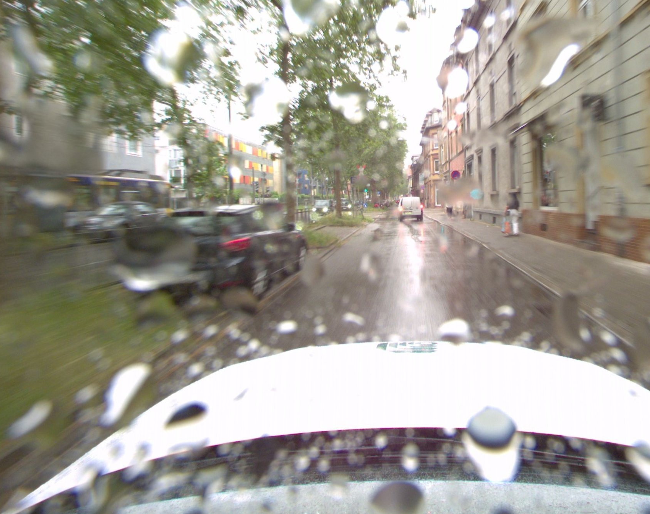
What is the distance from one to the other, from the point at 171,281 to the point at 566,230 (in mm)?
9302

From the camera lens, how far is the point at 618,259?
6.62 m

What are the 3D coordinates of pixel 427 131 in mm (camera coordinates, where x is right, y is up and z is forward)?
(14795, 17717, 50633)

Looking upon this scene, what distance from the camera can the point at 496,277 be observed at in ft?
23.0

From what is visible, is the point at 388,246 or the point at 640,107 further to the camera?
the point at 388,246

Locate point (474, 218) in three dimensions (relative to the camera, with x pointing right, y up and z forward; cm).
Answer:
(901, 218, 2131)

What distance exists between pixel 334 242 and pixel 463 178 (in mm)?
16488

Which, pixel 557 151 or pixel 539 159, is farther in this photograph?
pixel 539 159

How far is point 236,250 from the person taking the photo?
225 inches

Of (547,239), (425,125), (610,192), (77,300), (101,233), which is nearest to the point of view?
(77,300)

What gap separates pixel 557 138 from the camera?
9.37 metres

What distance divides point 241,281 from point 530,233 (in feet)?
33.5

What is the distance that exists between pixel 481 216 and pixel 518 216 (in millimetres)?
7958

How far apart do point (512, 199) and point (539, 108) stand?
10.7 feet

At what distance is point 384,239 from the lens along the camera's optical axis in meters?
14.2

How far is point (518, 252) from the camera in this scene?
9.30m

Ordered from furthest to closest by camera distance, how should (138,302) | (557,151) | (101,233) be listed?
(557,151) > (101,233) > (138,302)

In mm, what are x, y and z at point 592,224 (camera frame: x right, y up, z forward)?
(6830, 740, 8477)

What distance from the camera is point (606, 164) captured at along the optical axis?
23.1ft

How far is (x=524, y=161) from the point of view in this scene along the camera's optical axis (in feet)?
40.2

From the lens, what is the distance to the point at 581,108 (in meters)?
6.81

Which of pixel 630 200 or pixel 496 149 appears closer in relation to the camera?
pixel 630 200

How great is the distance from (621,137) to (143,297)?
8.87 metres
